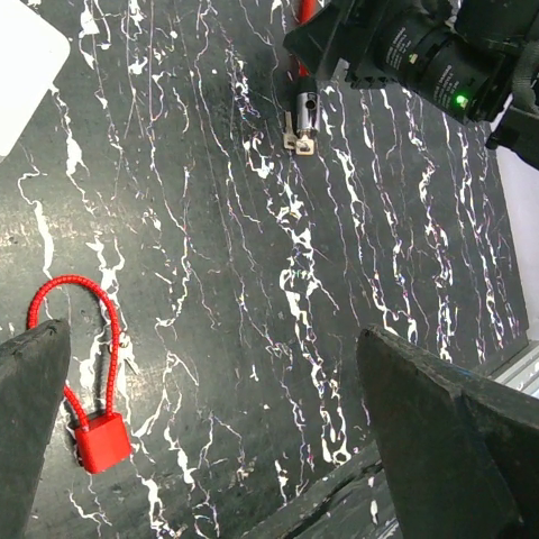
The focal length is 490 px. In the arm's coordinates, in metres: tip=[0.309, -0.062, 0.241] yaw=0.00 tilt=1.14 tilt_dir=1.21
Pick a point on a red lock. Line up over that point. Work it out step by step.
Red lock: at (103, 440)
Going straight down, the gripper lands at: (12, 336)
Gap right in the picture ≈ 0.060 m
Gap up in the picture ≈ -0.072 m
Picture right, in the arm's axes = (cos(yaw), sin(yaw)) = (cos(0.00), sin(0.00)) = (1.000, 0.000)
Picture up, in the arm's axes = (-sin(yaw), cos(yaw)) = (0.000, 1.000)
Move = gap right · picture right + gap up · picture up = 0.060 · (1.000, 0.000) + (-0.072) · (0.000, 1.000) = (0.060, -0.072) m
New position = tip + move = (0.309, -0.062) + (0.060, -0.072) = (0.369, -0.134) m
Distance to move = √(0.060² + (-0.072)²) = 0.094 m
Lined up before the move (within 0.02 m)? 0.094 ≥ 0.02, so no
